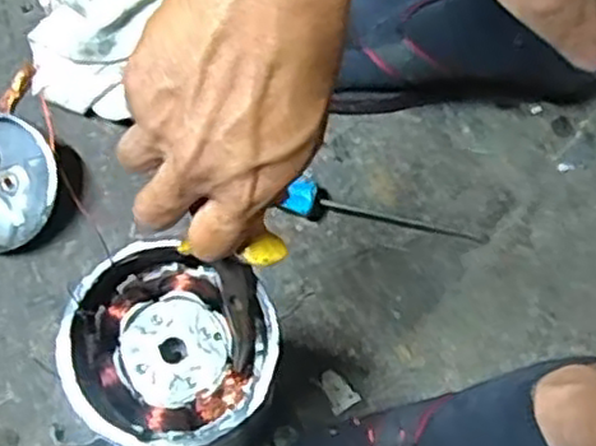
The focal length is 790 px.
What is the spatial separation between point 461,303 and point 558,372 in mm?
137

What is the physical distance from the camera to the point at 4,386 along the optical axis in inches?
23.73

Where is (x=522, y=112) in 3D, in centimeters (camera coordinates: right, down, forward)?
(19.3, -9.5, 69.5)

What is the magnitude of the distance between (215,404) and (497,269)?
1.008 feet

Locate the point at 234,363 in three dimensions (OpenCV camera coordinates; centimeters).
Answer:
(-3.6, 7.9, 43.6)

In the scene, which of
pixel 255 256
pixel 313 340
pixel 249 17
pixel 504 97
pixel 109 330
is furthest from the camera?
pixel 504 97

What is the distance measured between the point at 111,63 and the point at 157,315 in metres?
0.28

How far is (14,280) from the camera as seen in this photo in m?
0.63

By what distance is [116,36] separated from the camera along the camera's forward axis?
63.9 cm

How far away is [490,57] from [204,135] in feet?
1.18

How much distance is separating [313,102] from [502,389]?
0.30m

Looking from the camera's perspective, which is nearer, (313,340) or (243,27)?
(243,27)

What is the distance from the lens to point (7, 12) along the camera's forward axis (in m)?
0.71

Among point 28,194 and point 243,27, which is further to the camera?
point 28,194

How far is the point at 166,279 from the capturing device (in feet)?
1.48

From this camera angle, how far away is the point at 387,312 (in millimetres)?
632

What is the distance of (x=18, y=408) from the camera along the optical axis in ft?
1.96

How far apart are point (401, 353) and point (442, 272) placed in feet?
0.25

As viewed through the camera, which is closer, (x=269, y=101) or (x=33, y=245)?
(x=269, y=101)

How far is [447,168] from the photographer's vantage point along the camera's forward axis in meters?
0.67

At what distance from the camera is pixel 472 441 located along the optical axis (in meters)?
0.53

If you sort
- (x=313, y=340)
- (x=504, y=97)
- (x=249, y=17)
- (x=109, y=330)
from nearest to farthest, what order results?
(x=249, y=17), (x=109, y=330), (x=313, y=340), (x=504, y=97)

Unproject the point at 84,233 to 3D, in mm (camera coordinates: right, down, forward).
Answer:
(-177, 9, 645)
